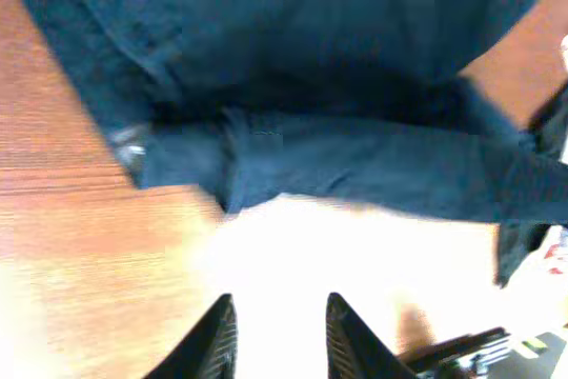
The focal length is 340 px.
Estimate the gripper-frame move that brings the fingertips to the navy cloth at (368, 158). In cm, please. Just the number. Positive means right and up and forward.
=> 7.1, -2.9, 19.6
